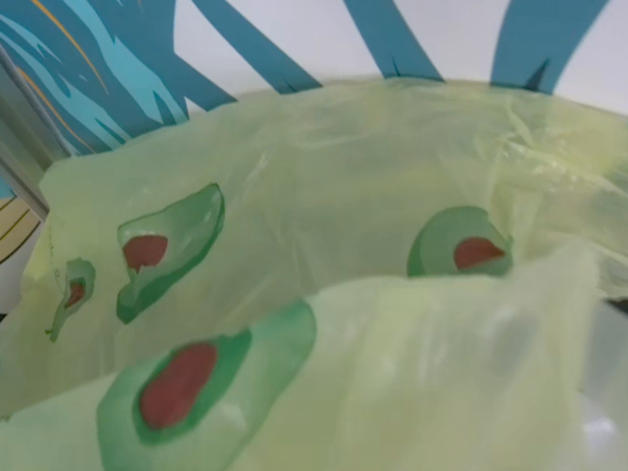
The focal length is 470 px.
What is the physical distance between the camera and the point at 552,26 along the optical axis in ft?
0.504

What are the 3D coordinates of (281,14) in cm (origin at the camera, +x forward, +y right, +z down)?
(17.2, -1.3, -7.2)

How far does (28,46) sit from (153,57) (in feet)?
0.235

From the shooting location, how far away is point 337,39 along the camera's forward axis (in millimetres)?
175

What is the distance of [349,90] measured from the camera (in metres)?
0.188

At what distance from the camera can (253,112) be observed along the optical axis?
0.672 ft

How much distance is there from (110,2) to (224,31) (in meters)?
0.049

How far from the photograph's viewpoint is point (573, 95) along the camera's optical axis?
0.169 m

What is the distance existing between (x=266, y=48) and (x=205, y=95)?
0.142 ft

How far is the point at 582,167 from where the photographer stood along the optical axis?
0.529 ft

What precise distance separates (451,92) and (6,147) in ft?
0.793

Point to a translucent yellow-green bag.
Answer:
(374, 189)

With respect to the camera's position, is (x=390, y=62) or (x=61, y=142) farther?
(x=61, y=142)

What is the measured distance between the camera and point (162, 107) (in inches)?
9.04

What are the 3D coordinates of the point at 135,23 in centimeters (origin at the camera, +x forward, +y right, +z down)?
(19.1, -7.4, -8.1)

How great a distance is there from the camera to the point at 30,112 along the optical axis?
0.252m
